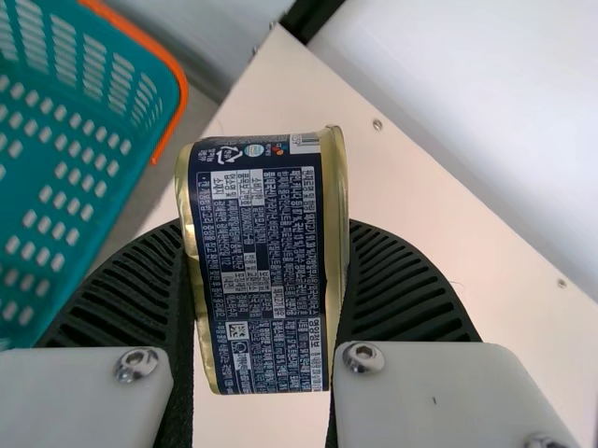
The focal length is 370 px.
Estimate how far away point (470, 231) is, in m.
0.54
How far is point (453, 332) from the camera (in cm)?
8.0
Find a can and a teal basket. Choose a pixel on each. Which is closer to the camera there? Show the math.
Can: pixel (263, 198), depth ≈ 10.5 cm
Teal basket: pixel (90, 100), depth ≈ 51.1 cm
Depths: 10.5 < 51.1
Closer: can
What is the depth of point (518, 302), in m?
0.57
